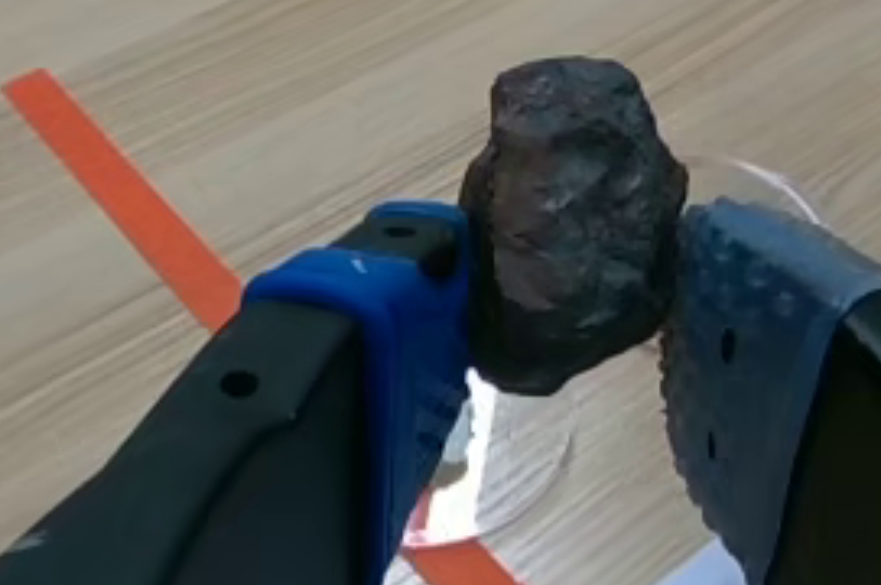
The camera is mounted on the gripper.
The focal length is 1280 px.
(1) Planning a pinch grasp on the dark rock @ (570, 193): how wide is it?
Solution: The dark rock @ (570, 193) is approximately 2.3cm in width.
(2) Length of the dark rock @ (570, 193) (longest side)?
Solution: The longest measurement of the dark rock @ (570, 193) is around 3.8cm.
